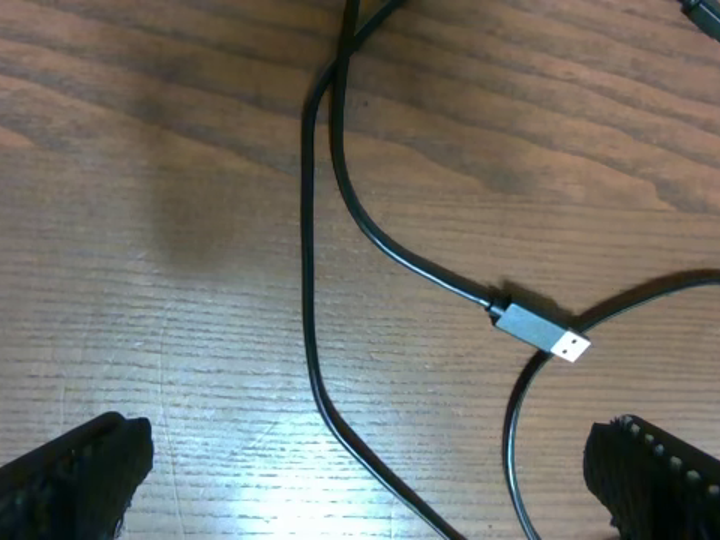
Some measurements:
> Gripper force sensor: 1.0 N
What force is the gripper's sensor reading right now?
1.0 N
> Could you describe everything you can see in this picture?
A brown wood-grain surface has black cables curving across it, one ending in a USB plug with a dark housing and a shiny metal tip. Two dark gripper fingers reach in from the lower left and lower right corners, and a bright glare shines near the bottom. Part of another dark object, perhaps a connector, shows at the top right corner.
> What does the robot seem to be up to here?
It seems to be reaching toward a cable on a table, perhaps to pick up its plug.
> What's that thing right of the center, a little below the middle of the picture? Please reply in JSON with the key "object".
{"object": "USB plug"}
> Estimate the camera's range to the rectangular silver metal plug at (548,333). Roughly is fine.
20 cm.
